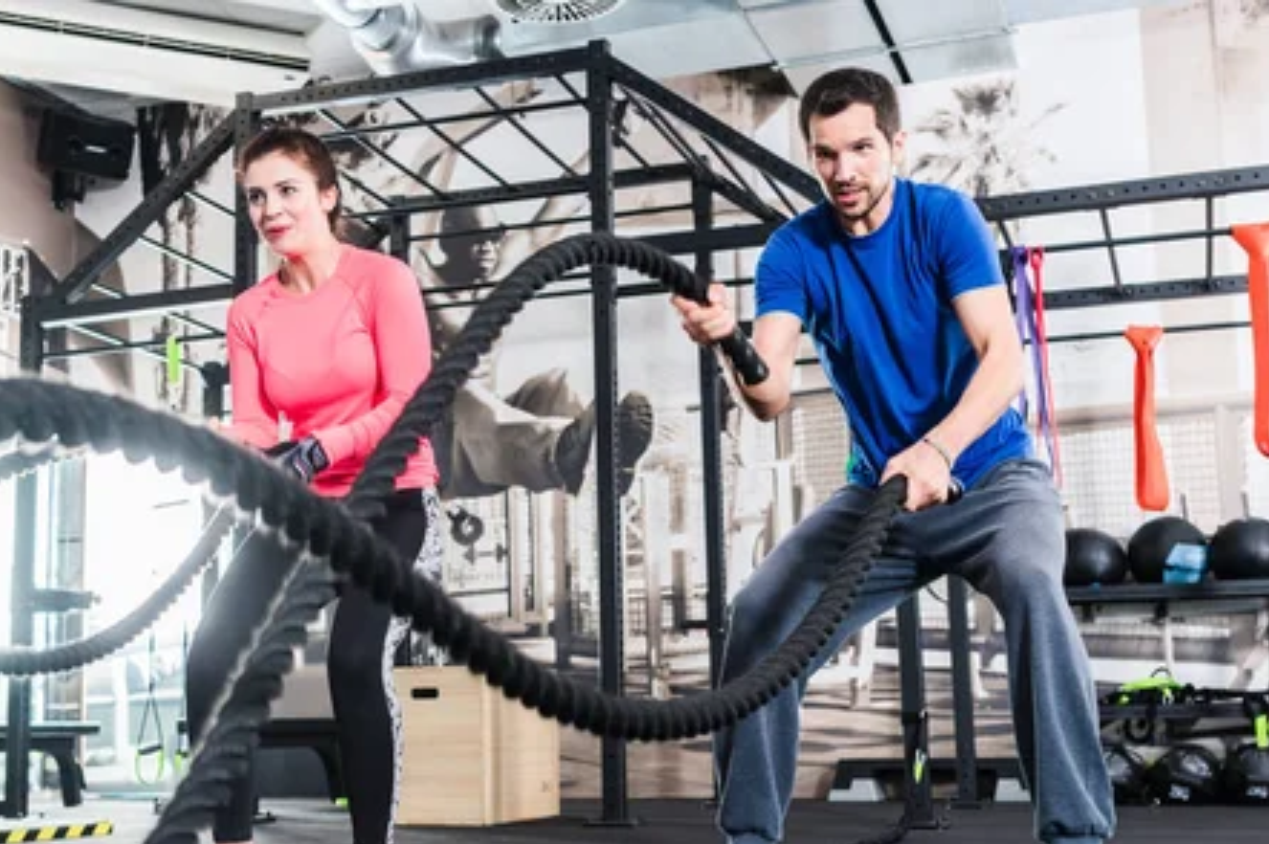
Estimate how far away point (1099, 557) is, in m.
6.051
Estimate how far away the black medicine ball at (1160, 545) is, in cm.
598.0
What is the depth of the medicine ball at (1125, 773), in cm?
571.9
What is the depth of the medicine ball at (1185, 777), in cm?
567.6
